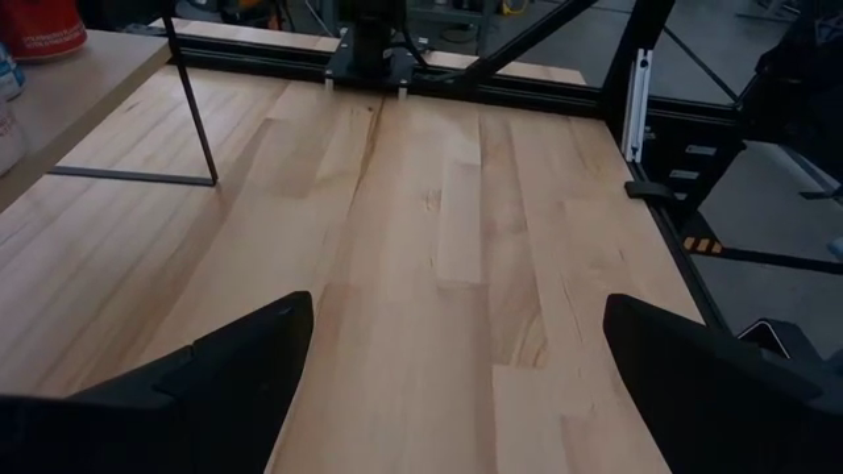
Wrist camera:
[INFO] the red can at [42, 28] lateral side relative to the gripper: Left
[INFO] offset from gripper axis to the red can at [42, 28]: Left by 25.7 cm; up by 9.1 cm
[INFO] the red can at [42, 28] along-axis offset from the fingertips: 20.6 cm
